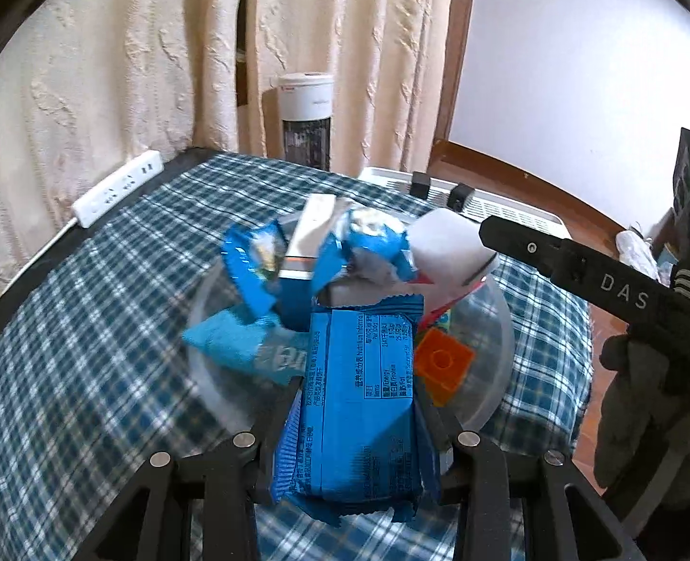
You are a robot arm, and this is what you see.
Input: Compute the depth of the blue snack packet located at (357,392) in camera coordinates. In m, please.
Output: approx. 0.102m
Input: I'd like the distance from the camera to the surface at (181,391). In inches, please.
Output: approx. 6.9in
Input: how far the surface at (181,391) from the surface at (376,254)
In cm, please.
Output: approx. 16.3cm
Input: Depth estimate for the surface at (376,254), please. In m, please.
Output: approx. 0.153m
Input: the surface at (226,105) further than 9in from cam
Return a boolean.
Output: true
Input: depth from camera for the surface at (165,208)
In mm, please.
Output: approx. 344mm
